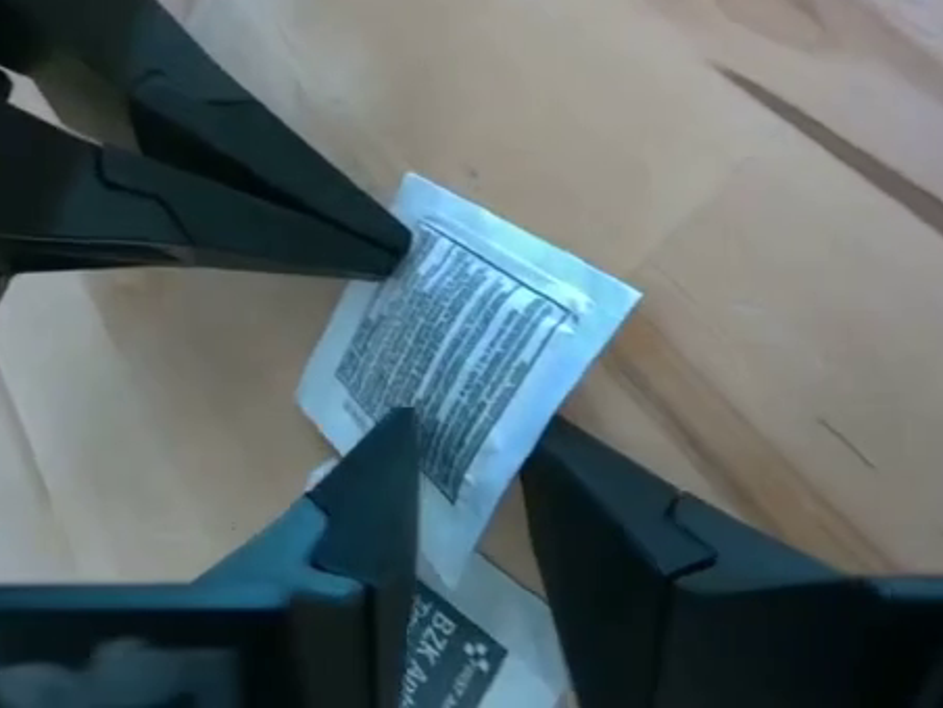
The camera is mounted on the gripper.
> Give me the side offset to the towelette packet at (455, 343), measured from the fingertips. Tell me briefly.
Estimate: 0.5 cm left.
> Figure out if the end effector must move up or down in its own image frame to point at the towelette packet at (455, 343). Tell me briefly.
Head up to aim at the towelette packet at (455, 343).
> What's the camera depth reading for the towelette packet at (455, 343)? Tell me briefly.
That's 11.4 cm.
